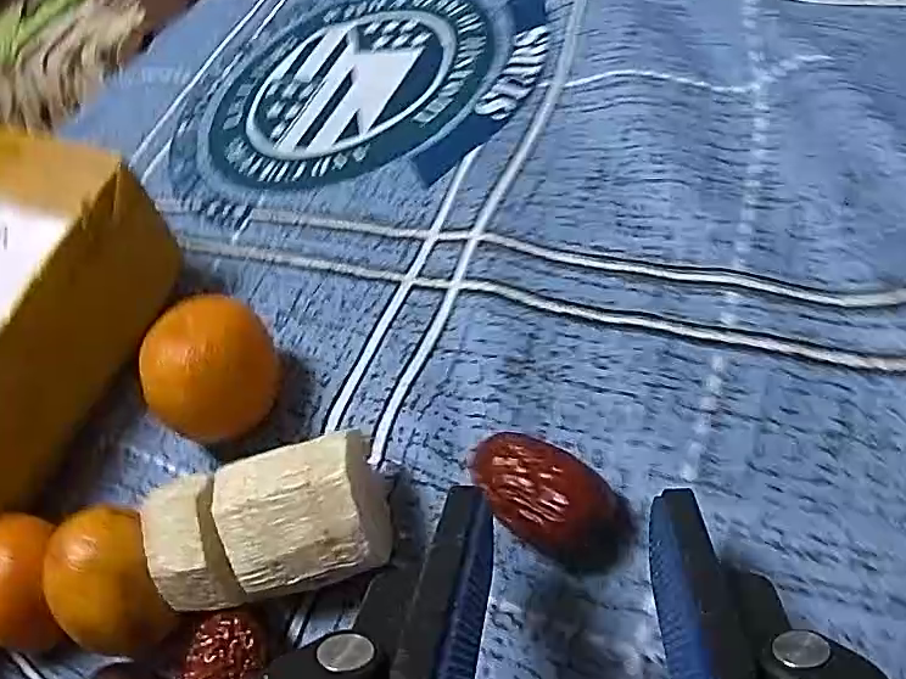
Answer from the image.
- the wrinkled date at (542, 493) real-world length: 2.9 cm.
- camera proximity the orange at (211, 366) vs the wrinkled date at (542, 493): The wrinkled date.
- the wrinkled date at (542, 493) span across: 1.8 cm.
